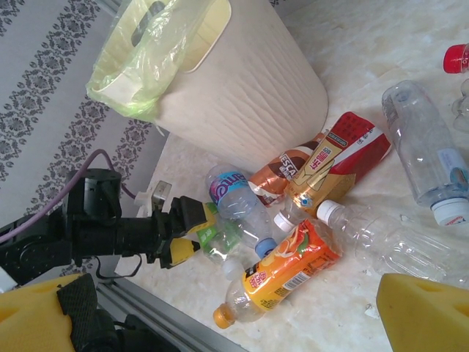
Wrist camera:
how wide is the orange juice bottle, more than 10 cm? (Y/N) N
depth from camera for the orange juice bottle 34 cm, roughly.
